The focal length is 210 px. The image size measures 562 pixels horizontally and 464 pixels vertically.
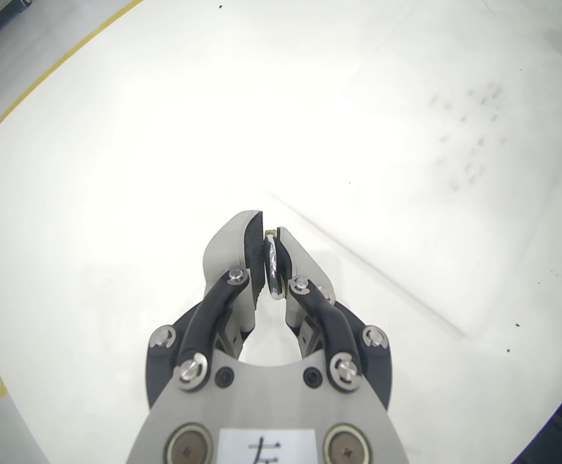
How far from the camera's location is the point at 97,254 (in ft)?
0.593

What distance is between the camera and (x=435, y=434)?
144 millimetres

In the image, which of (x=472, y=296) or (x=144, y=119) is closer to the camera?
(x=472, y=296)

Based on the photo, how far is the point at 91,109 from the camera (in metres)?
0.204

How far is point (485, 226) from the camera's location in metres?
0.159

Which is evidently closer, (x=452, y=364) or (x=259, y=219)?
(x=259, y=219)

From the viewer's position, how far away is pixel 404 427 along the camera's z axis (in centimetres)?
14.7

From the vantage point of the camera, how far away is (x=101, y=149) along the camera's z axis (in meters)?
0.196

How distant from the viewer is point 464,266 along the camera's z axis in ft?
0.514

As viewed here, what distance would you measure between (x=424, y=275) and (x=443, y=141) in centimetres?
11.5

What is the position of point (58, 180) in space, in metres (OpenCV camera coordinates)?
(-0.213, -0.051, 0.195)

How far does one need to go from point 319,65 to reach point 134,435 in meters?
0.364

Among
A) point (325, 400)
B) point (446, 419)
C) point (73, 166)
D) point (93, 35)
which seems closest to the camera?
point (325, 400)

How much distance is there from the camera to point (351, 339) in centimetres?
6.3

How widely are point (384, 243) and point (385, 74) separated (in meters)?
0.155

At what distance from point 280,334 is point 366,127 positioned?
7.34 inches

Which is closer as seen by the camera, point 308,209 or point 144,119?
point 308,209

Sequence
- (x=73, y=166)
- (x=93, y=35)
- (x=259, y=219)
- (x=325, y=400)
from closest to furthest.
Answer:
1. (x=325, y=400)
2. (x=259, y=219)
3. (x=73, y=166)
4. (x=93, y=35)

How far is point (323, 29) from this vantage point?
19.6cm

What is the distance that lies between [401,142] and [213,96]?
17.5 centimetres

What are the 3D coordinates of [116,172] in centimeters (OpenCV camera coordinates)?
(-14.7, -5.6, 19.1)

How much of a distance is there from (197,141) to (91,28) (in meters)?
0.231

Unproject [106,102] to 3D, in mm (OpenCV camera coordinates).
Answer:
(-171, -135, 204)
